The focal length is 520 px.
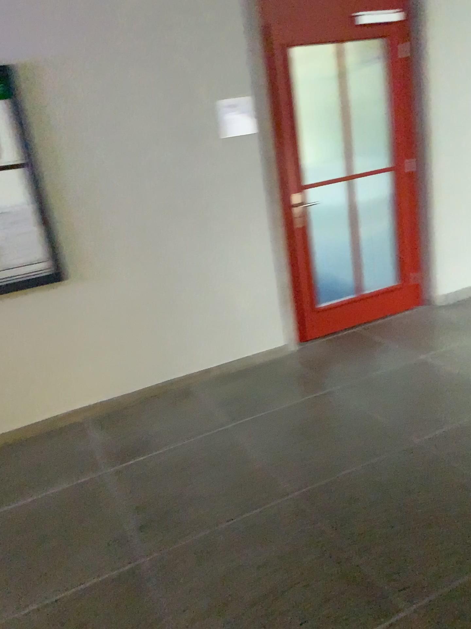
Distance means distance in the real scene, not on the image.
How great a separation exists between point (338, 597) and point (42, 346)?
2.09m

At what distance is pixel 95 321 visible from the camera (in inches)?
123

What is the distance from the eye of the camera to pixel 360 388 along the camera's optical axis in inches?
120

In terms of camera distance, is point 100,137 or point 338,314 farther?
point 338,314

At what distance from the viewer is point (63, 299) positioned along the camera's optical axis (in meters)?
3.02

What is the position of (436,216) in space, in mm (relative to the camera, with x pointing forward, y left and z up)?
(3916, -1522, 687)

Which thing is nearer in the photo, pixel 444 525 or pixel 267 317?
pixel 444 525

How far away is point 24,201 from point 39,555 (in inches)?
69.1

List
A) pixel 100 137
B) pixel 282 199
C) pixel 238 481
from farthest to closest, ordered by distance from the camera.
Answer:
pixel 282 199, pixel 100 137, pixel 238 481

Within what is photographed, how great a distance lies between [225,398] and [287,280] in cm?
97

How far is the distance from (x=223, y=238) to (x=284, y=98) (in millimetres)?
959

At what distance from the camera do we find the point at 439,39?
3.64m

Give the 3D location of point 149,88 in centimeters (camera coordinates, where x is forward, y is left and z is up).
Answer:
(296, 48, 125)

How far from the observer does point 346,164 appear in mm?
3674

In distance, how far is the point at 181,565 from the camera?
1.94 m

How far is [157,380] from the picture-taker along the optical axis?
3.37 meters

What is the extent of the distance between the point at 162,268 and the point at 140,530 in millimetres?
1587

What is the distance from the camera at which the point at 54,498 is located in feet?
8.02

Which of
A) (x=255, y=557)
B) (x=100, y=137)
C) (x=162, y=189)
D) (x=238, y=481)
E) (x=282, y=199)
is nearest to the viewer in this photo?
(x=255, y=557)

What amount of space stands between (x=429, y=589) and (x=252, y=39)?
2989 millimetres

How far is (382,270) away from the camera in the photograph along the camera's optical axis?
4266 millimetres

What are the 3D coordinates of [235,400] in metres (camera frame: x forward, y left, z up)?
(3.13, -0.01, -0.56)

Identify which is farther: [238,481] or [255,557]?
[238,481]
